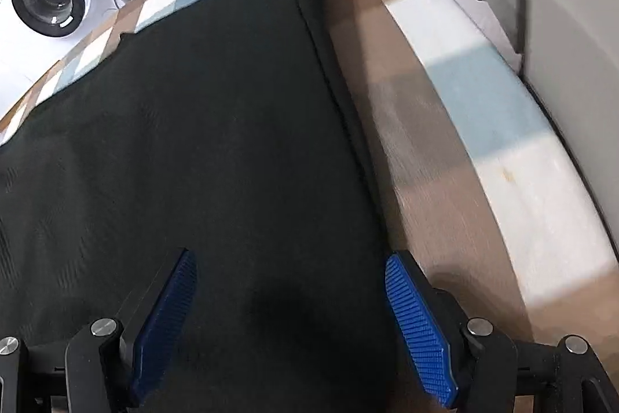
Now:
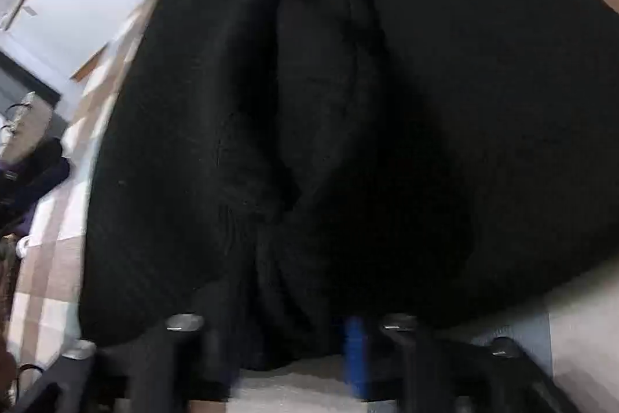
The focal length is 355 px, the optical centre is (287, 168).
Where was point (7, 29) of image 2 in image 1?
out of view
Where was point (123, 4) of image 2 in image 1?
[37, 54]
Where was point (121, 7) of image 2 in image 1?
[35, 57]
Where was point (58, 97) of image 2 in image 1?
out of view
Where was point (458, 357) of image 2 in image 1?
on the gripper
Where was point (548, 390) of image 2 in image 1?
on the gripper
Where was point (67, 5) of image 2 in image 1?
out of view
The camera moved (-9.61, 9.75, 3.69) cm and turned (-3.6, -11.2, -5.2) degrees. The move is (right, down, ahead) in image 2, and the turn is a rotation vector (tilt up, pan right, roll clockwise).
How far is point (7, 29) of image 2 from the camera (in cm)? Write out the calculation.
Match in image 1: out of view, so can't triangulate
Depth ≈ 212.7 cm
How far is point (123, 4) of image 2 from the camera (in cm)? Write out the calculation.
Match in image 1: (37, 54)
Lens distortion: too large to triangulate
Depth ≈ 204.9 cm
